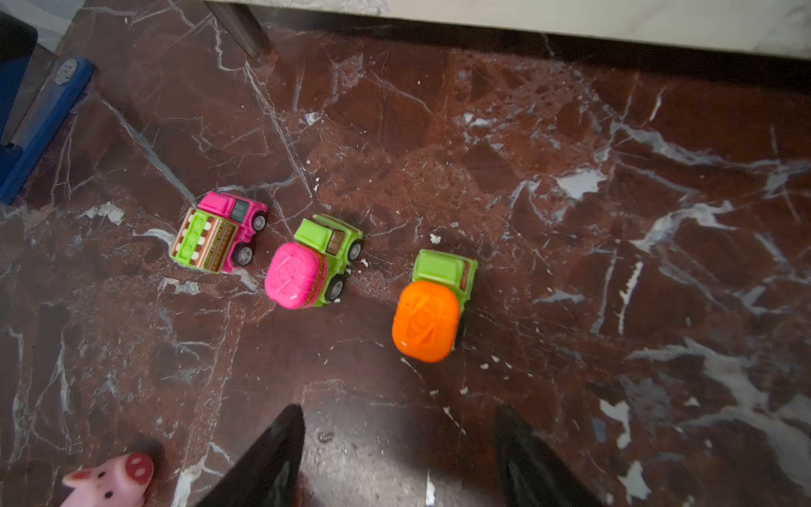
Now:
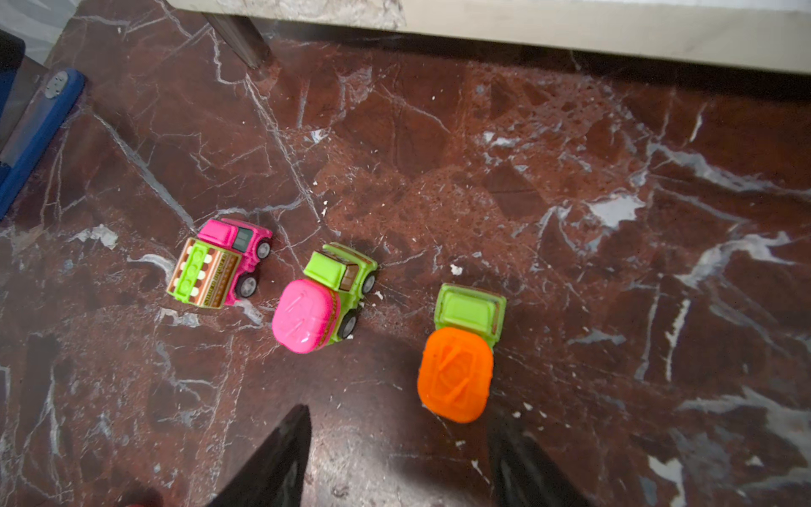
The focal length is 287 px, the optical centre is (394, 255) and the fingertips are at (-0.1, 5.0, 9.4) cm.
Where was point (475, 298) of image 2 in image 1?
[446, 257]
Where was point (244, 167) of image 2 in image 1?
[243, 148]
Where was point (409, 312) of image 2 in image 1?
[391, 277]
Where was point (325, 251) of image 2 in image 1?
[315, 219]
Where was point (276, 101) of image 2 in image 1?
[273, 86]
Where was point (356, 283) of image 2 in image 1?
[342, 249]
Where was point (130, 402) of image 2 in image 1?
[134, 363]
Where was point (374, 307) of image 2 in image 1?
[360, 273]
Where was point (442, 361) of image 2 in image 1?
[412, 309]
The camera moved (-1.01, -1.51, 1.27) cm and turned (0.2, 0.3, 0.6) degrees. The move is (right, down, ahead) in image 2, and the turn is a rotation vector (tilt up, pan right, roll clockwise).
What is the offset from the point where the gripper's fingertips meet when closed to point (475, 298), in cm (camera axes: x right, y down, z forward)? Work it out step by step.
Match in image 1: (446, 257)
Lens distortion: small, but non-square pixels can throw off triangulation
Depth by eye: about 11.4 cm
Right of the camera = (x - centre x) * depth / focal length = (475 - 394) * 11.4 / 287 = 3.2 cm
Down from the camera = (y - centre y) * depth / focal length = (298 - 255) * 11.4 / 287 = 1.7 cm
From the fingertips = (right, down, depth) - fingertips = (3.2, 1.7, 11.4) - (-0.1, 5.0, 9.4) = (3.3, -3.3, 2.0) cm
Between the fingers? no
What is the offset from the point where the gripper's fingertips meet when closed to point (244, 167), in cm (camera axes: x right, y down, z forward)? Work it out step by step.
Match in image 1: (243, 148)
Lens distortion: small, but non-square pixels can throw off triangulation
Depth by eye: about 20.0 cm
Right of the camera: about -10.5 cm
Down from the camera: about -5.7 cm
From the fingertips = (right, down, depth) - fingertips = (-10.5, -5.7, 20.0) - (-0.1, 5.0, 9.4) = (-10.4, -10.7, 10.6) cm
Between the fingers? no
